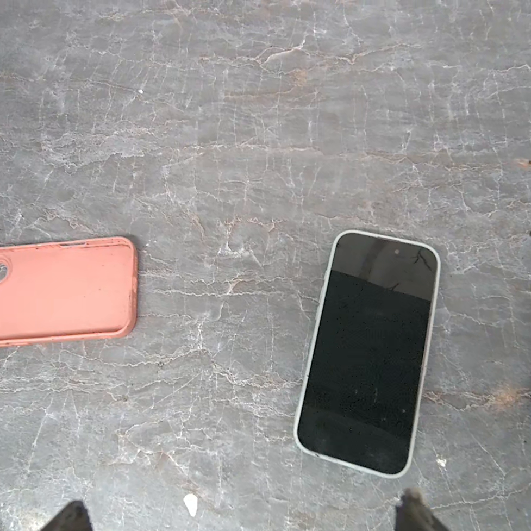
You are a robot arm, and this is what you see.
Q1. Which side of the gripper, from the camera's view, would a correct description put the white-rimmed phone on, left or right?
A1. right

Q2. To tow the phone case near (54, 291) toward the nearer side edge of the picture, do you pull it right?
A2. no

